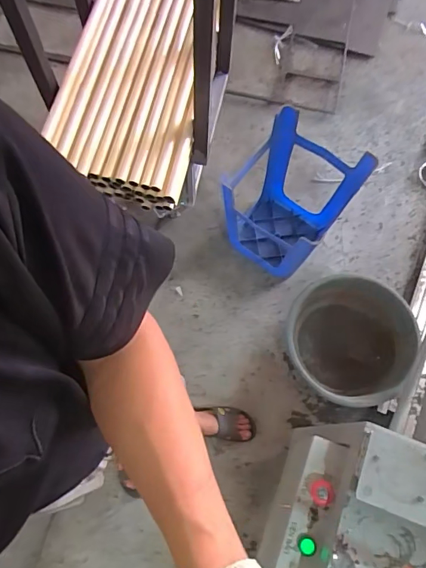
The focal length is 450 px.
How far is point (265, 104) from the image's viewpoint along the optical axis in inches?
71.93

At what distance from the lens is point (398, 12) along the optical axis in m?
2.093

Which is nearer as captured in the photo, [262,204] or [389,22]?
[262,204]

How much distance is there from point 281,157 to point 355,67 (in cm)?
84.4

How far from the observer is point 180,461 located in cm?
33.5

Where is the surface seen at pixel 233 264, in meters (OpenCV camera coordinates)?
(0.073, -0.071, 1.577)

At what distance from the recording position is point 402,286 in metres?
1.604

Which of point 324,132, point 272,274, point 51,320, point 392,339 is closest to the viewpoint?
point 51,320

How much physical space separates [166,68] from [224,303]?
838 millimetres

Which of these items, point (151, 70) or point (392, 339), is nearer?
point (392, 339)

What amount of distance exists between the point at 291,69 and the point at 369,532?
6.020 ft

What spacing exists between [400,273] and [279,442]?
0.750 meters

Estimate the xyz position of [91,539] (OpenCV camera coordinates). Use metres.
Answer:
(-0.365, 0.767, 1.339)

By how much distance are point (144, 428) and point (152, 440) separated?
1.2 cm

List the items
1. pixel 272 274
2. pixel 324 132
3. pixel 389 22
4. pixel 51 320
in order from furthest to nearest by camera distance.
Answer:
pixel 389 22 → pixel 324 132 → pixel 272 274 → pixel 51 320

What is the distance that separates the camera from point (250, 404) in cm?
148.2

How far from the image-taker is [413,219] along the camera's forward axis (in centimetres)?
171.9

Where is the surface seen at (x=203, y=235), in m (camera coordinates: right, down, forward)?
(-0.036, -0.178, 1.628)

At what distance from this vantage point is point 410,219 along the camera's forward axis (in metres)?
1.721

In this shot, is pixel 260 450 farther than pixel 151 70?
No

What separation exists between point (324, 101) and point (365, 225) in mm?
595

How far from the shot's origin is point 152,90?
64.27 inches

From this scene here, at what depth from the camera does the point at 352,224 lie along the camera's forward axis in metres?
1.698
